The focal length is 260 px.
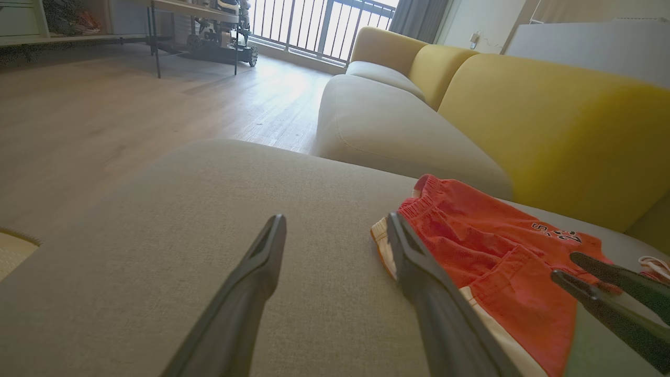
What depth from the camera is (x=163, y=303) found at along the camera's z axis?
0.189 m

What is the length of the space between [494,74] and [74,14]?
7.877 feet

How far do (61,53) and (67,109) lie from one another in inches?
39.94

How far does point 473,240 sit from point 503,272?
0.150 ft

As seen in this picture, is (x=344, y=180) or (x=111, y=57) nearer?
(x=344, y=180)

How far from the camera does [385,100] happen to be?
110.3cm

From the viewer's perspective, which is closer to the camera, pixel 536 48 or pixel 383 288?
pixel 383 288

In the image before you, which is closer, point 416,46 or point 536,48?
point 536,48

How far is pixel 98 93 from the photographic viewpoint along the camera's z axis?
124.9 cm

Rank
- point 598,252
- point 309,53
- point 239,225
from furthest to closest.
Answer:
1. point 309,53
2. point 598,252
3. point 239,225

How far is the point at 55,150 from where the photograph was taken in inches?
33.35

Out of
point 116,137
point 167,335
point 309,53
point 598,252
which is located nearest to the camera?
point 167,335

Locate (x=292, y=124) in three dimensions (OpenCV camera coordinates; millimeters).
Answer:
(-239, -339, 1523)

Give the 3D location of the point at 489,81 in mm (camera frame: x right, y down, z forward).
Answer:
(654, -418, 1048)

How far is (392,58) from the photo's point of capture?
2.336 metres

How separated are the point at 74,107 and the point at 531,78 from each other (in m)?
1.830

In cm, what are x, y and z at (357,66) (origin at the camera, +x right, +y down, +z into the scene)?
(19.6, -90.8, 200.0)

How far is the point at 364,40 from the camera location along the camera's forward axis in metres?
2.378

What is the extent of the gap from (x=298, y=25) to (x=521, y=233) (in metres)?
3.384

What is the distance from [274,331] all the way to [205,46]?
102.80 inches

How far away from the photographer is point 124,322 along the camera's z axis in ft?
0.570

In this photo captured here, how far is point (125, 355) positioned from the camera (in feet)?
0.522

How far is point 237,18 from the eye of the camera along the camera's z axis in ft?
5.998
